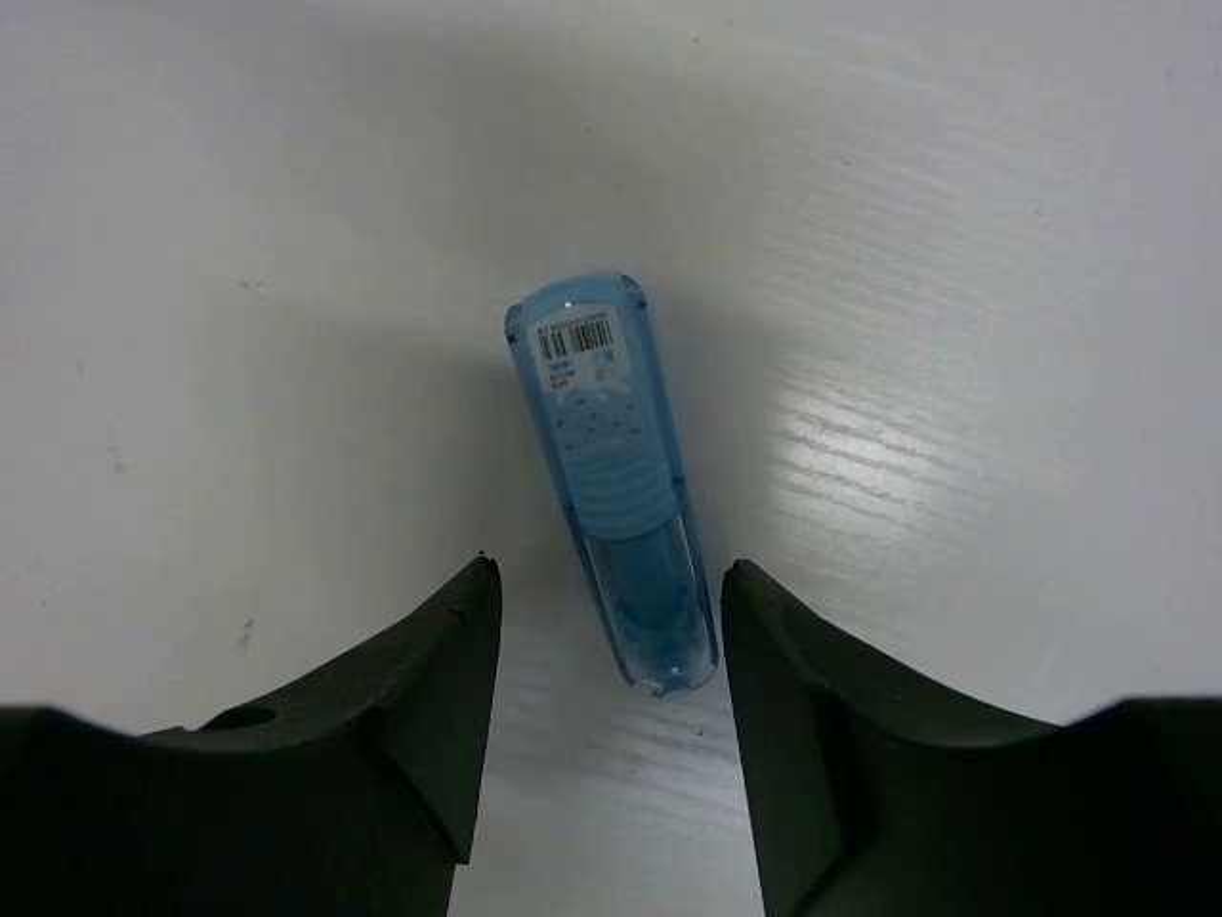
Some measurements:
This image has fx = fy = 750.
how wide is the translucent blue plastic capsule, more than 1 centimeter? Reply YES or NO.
YES
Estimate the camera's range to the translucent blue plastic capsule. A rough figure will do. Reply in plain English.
It's about 13 centimeters away.
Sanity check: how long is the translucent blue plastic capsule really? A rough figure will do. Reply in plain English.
Probably 8 centimeters.
